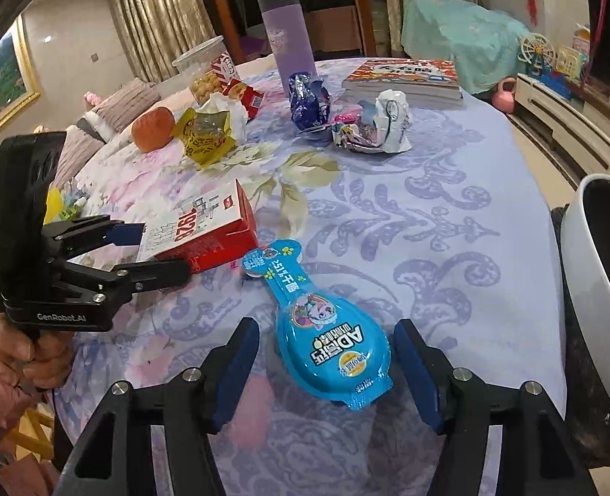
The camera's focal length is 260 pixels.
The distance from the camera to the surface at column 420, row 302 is 11.8 cm.
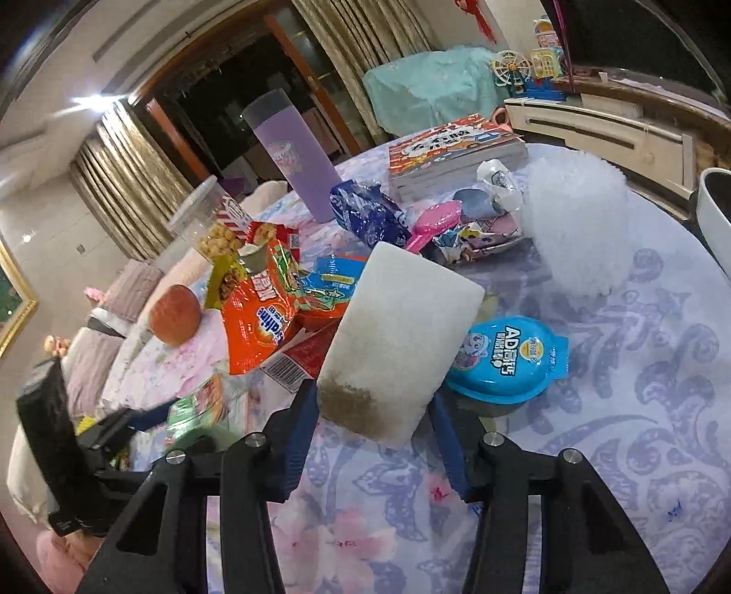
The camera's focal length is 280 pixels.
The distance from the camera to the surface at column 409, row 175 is 27.8 cm.
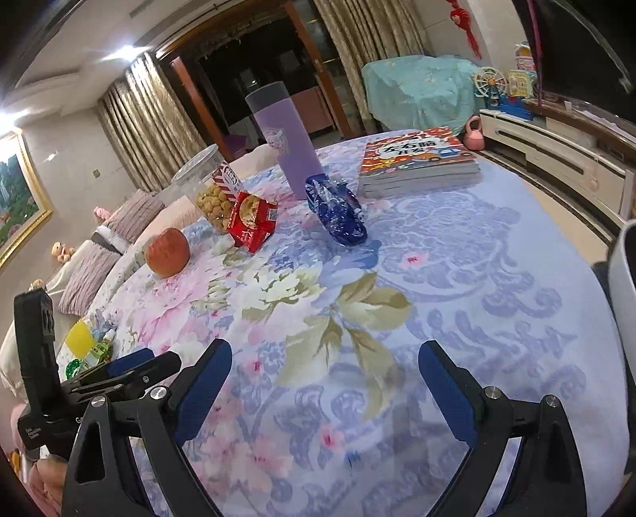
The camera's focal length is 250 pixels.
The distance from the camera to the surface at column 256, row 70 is 238.1 cm.
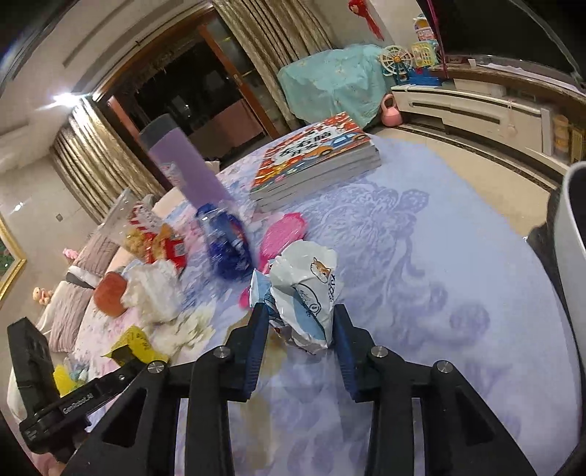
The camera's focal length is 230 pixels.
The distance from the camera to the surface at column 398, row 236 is 14.7 cm.
